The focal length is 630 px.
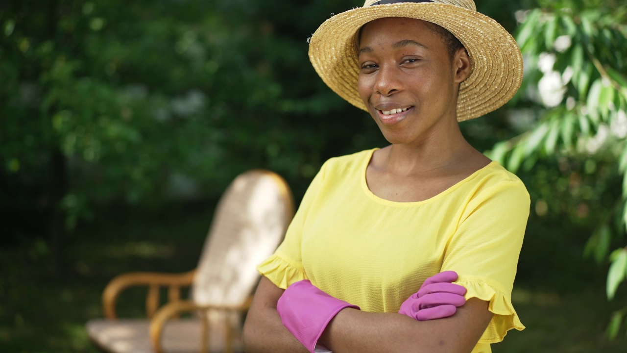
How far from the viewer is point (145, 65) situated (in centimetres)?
556

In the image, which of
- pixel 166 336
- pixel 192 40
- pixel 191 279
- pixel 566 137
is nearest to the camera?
pixel 566 137

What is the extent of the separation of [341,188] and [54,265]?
229 inches

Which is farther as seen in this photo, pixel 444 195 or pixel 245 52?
pixel 245 52

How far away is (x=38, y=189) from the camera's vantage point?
27.6ft

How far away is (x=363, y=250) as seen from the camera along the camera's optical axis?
5.41 ft

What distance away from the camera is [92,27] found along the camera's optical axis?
4.94 metres

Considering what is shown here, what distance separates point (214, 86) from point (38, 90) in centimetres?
149

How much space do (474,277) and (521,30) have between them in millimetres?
1408

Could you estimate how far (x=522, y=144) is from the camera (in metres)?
2.72

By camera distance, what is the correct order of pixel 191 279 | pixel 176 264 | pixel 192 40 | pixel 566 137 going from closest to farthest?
pixel 566 137
pixel 191 279
pixel 192 40
pixel 176 264

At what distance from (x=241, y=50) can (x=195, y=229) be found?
3.89 m

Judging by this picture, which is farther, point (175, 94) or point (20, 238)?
point (20, 238)

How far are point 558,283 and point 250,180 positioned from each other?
3856mm

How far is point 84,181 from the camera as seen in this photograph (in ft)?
21.5

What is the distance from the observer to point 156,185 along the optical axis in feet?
17.3

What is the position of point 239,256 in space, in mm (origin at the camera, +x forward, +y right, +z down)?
(3984, -464, 504)

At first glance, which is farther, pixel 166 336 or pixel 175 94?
pixel 175 94

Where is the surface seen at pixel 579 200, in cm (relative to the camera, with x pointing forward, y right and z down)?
(480, 202, 18)

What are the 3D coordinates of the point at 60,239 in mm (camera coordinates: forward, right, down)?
(6848, -2743, 676)

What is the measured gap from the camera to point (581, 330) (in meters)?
5.30

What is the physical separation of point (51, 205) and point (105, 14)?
98.5 inches

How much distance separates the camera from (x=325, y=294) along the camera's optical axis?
1.63 meters
